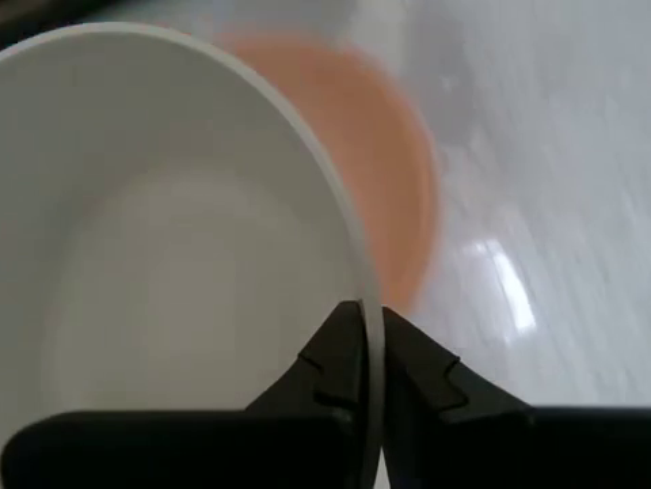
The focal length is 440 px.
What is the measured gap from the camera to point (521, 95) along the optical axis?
30.2 centimetres

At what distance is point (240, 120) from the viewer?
0.398 ft

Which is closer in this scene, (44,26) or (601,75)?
(601,75)

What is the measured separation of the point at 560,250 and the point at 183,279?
0.24 m

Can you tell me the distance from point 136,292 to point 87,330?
0.02m

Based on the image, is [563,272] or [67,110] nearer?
[67,110]

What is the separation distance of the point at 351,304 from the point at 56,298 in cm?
11.4

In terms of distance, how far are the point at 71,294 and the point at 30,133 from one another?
5.6 cm

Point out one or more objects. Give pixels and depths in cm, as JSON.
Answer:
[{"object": "white bowl", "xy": [120, 258], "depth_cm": 15.1}]

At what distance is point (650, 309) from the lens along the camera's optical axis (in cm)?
26.1

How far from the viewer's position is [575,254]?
27.5 centimetres

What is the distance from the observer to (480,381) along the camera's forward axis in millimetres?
67

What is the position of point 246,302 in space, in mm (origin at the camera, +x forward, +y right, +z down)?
(140, -25, 18)

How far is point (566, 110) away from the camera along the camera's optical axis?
0.963 ft

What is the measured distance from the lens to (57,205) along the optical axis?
0.15 meters

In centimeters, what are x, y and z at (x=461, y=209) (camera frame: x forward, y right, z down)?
(29.6, 9.2, -2.3)

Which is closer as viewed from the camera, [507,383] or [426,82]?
[507,383]

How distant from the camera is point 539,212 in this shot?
0.28 metres
